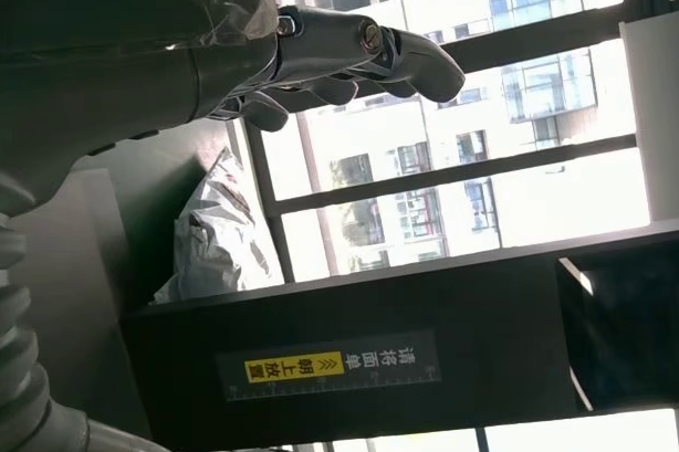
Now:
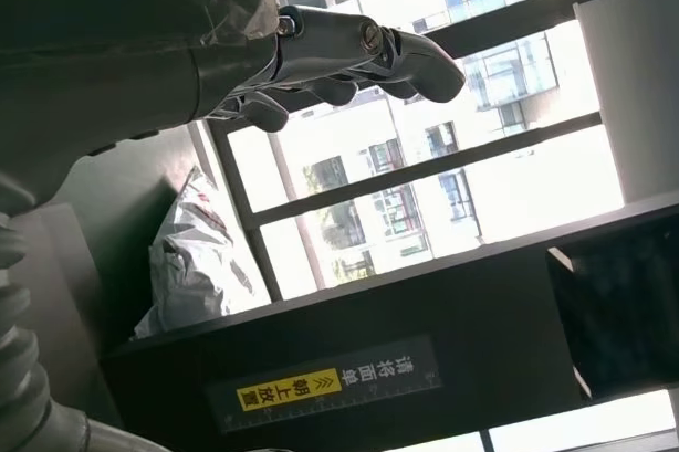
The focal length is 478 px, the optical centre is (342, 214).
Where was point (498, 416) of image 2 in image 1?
[493, 415]
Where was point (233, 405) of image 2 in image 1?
[240, 375]
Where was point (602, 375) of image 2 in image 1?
[602, 388]
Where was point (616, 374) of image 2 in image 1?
[617, 388]
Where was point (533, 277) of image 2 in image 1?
[540, 285]
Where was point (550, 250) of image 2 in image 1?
[560, 260]
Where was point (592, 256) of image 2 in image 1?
[601, 270]
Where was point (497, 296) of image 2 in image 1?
[503, 299]
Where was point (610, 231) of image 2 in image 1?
[623, 247]
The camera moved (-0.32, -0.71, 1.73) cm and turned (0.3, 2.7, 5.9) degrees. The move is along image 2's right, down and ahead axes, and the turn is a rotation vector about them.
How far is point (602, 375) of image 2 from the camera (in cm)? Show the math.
In image 1: (602, 388)
Lens distortion: small
With the camera's turn undone = (602, 388) rotated by (-0.3, -2.7, -5.9) degrees = (590, 361)
Disparity in y = 361 − 375 = -14 px
Pixels from centre = 361 − 214 = 147 px
Depth = (focal length × move down − pixels from centre × move ahead) ÷ disparity = (478 × (-0.71) − 147 × 1.73) ÷ (-14) = (-339.38 − 254.31) ÷ (-14) = -593.69 ÷ (-14) = 42.4 cm
